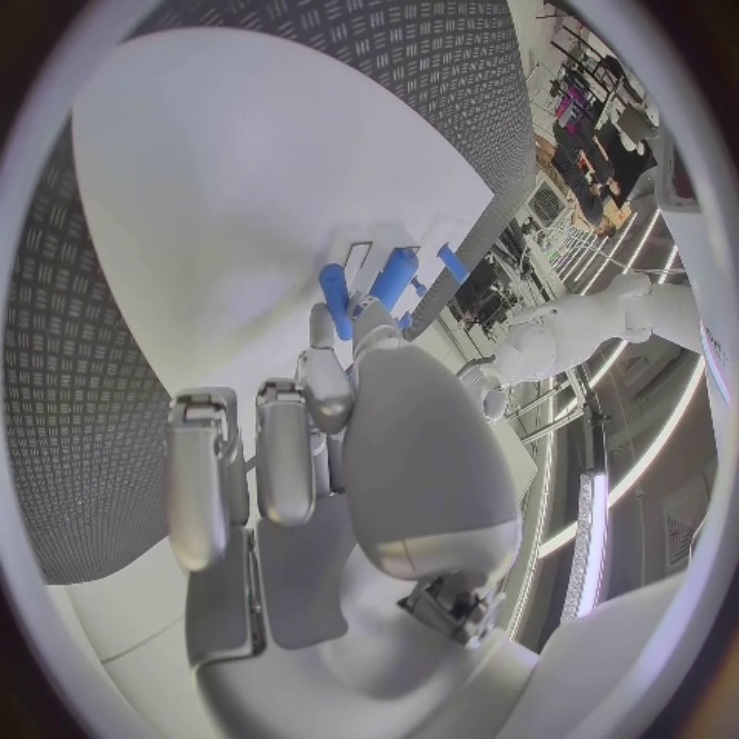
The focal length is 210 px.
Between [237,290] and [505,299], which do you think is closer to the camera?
[237,290]

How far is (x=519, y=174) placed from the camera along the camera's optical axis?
24.6 centimetres

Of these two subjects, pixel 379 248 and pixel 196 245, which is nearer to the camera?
pixel 196 245

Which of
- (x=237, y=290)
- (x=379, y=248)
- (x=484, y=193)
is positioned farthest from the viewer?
(x=484, y=193)

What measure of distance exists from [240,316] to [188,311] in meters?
0.032

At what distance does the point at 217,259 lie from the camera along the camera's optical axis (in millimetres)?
73

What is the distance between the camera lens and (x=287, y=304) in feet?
0.425

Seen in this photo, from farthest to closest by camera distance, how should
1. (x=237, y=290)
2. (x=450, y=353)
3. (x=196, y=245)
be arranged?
(x=450, y=353) → (x=237, y=290) → (x=196, y=245)

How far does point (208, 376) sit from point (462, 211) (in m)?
0.286

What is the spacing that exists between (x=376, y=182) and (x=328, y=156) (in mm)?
38

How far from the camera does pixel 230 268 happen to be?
81mm

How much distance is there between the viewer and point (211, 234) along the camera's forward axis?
0.064m

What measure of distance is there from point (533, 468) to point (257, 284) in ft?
5.710

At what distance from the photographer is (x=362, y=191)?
4.01 inches

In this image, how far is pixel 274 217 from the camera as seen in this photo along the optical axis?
0.263ft

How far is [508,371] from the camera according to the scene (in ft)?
1.105

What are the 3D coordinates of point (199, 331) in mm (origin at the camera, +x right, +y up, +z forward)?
(-87, 16, 90)

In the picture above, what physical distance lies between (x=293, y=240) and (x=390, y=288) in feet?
0.260

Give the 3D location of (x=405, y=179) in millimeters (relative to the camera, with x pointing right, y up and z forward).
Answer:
(29, 101, 115)

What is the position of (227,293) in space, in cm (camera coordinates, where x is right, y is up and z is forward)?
(-6.8, 3.0, 8.9)

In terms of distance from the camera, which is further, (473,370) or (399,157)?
(473,370)

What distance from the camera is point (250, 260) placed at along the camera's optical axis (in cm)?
8.7
